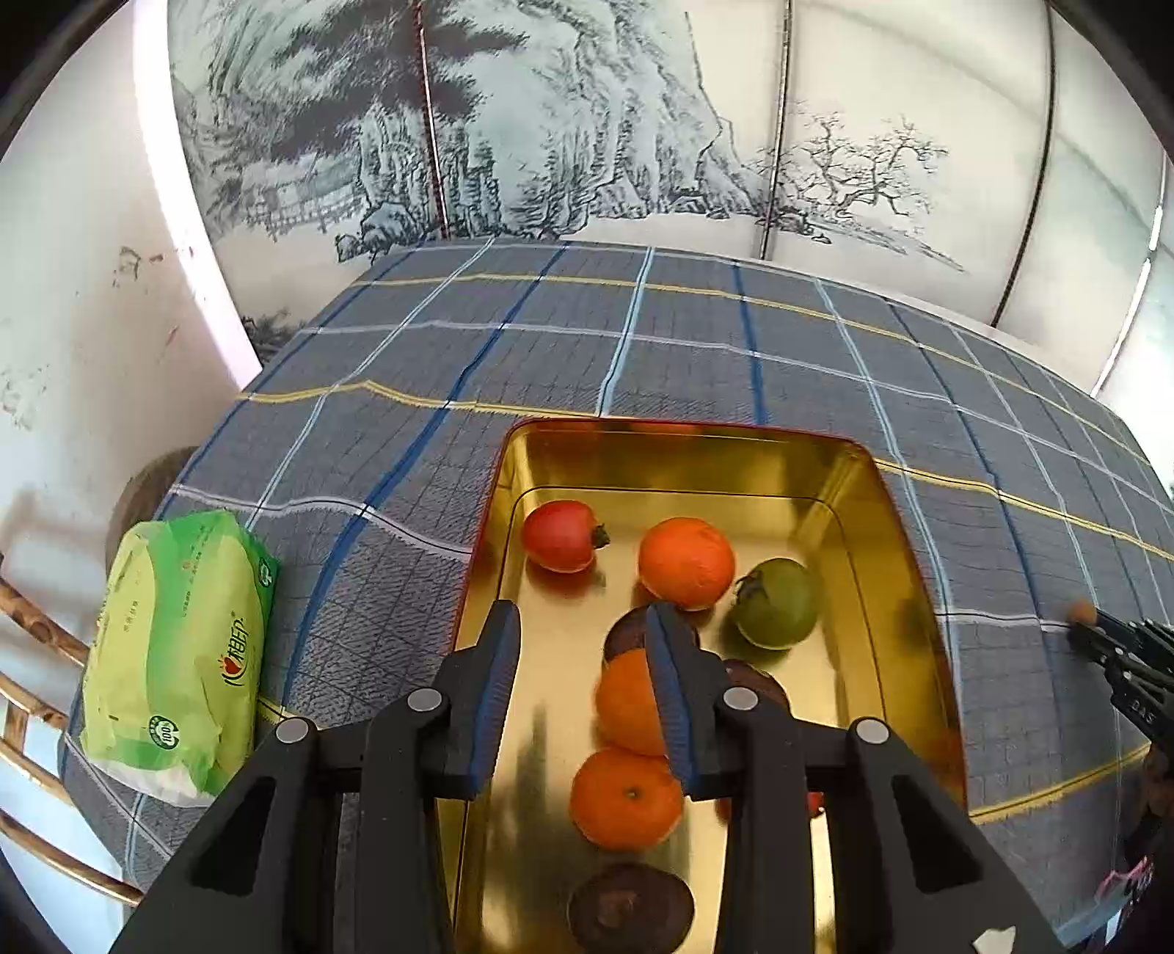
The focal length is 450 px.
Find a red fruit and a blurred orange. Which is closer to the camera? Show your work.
Red fruit: pixel (560, 535), depth ≈ 18.8 cm
Blurred orange: pixel (628, 704), depth ≈ 12.9 cm
Depths: 12.9 < 18.8
Closer: blurred orange
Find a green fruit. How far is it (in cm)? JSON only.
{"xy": [777, 601], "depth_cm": 16.2}
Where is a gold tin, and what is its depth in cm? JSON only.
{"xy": [690, 430], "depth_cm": 20.2}
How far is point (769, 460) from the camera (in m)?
0.211
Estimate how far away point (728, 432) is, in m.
0.201
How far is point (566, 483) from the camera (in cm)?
22.7
